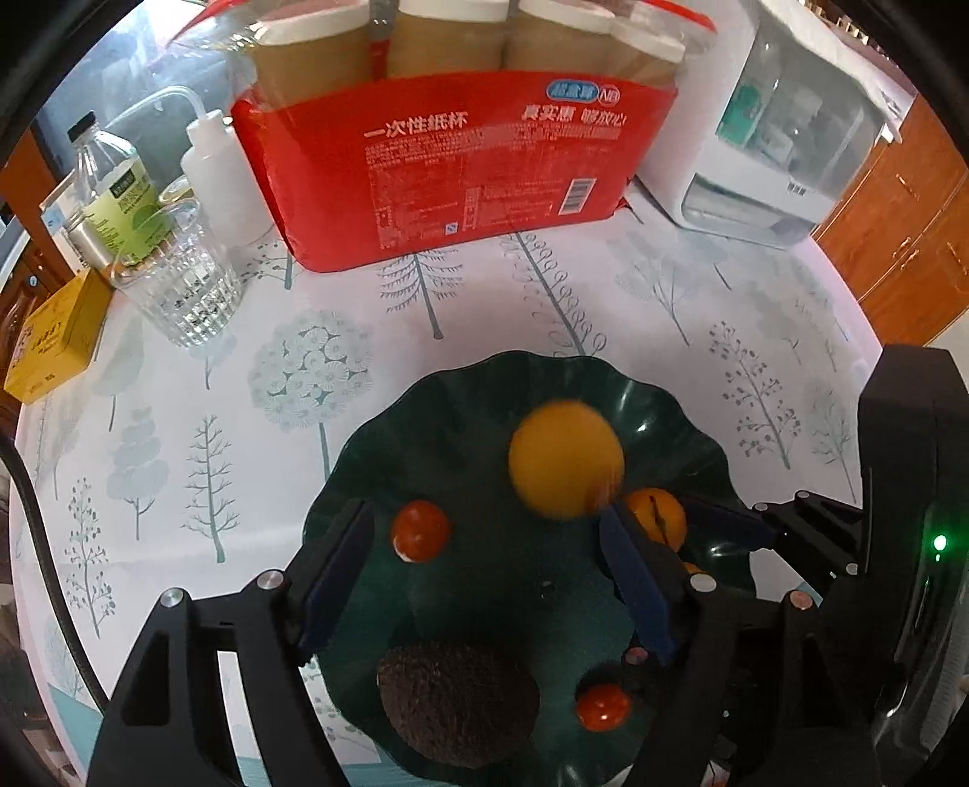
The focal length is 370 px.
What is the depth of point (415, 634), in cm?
15.9
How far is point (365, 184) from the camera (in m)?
0.179
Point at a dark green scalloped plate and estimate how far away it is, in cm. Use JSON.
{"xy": [516, 580], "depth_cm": 17.4}
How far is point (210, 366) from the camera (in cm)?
21.5
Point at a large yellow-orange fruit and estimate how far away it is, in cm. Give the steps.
Pixel: (567, 465)
Edge pixels: (550, 402), (579, 515)
Size in the image = sqrt((579 - 550)**2 + (515 - 402)**2) = 117 px
Actual size ~ 5.1 cm
Distance = focal length * actual size / size in the image = 370 * 5.1 / 117 = 16.1 cm
